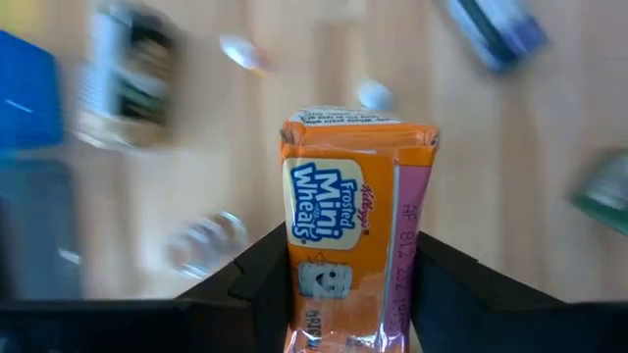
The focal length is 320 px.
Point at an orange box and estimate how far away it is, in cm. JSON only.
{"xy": [356, 153], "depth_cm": 8.1}
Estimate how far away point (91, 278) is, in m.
0.333
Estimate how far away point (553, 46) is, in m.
0.215
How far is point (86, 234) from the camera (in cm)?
32.8
